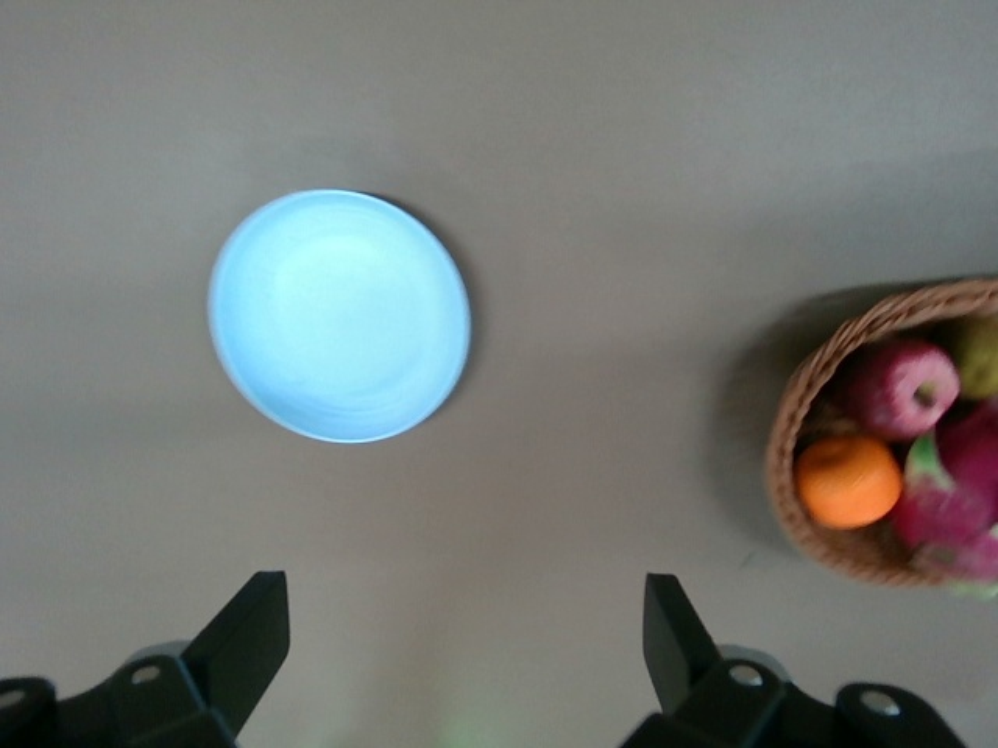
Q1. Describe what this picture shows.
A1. A robot gripper's two black fingers reach over a plain grey surface with a round light blue plate on it and a wicker basket of fruit at the right edge.

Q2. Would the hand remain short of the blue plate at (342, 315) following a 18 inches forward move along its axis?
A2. No

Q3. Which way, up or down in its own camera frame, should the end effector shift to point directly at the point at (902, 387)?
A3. Up

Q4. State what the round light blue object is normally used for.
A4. Serving or holding food

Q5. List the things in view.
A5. A light blue plate, a brown wicker basket, an orange, a red apple, a pink fruit with green tips, a green fruit and two black gripper fingers.

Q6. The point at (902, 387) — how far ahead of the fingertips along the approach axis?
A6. 9.8 inches

